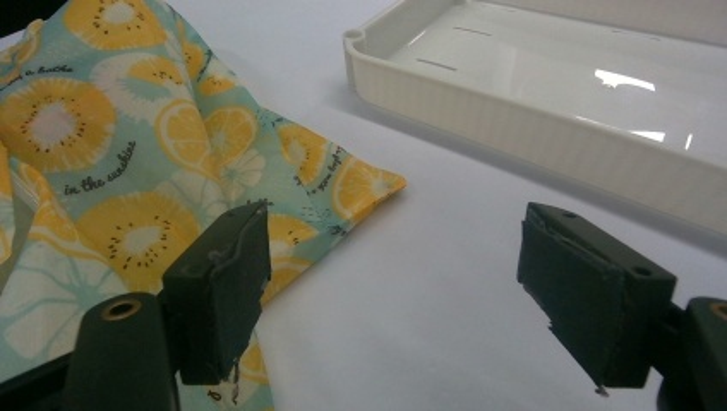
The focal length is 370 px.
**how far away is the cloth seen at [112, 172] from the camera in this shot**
6.1 in

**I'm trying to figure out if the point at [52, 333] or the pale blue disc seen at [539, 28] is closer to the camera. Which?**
I can't tell, because I don't see any pale blue disc.

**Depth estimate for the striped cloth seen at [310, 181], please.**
I don't see the striped cloth anywhere in the frame.

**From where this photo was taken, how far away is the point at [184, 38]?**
9.3 in

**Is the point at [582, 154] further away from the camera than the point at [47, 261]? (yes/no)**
yes

